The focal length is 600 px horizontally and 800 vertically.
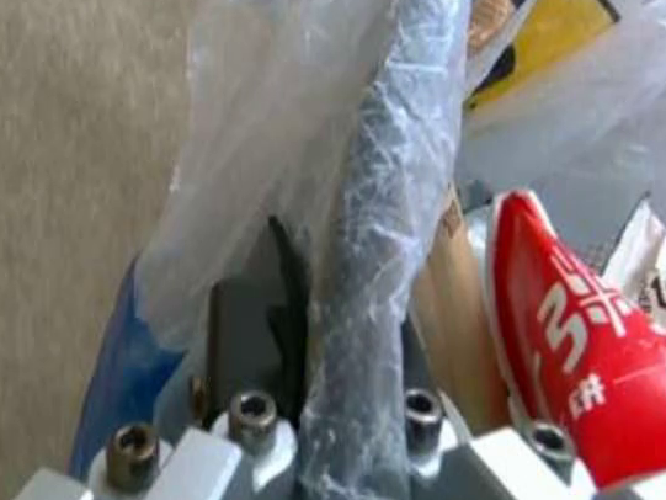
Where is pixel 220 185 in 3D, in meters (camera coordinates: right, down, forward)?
(-0.027, -0.012, 0.143)

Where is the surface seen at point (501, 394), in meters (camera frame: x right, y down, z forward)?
(0.038, 0.025, 0.145)

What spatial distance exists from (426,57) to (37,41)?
0.457 metres

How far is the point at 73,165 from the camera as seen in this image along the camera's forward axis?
1.451 ft

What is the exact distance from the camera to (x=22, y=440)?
0.357 meters

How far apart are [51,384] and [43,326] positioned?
32mm

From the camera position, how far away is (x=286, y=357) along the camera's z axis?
0.360 feet

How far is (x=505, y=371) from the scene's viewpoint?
0.144 m

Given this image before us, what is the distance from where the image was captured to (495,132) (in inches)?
7.43

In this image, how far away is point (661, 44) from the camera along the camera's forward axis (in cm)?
17.4

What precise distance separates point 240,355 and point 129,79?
432 millimetres

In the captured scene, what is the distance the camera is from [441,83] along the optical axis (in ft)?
0.355

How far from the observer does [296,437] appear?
9.6 cm

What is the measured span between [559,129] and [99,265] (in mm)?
333

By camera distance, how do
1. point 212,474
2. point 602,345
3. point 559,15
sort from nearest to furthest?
point 212,474 < point 602,345 < point 559,15

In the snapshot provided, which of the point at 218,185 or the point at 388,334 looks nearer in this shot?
the point at 388,334

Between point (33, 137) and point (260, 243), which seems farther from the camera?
point (33, 137)

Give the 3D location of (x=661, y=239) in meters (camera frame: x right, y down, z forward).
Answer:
(0.098, -0.002, 0.198)

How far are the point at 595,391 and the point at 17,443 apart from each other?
0.351 metres

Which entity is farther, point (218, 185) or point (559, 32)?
point (559, 32)

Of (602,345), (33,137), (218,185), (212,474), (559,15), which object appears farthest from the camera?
(33,137)

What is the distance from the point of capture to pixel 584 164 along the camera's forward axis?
0.658ft
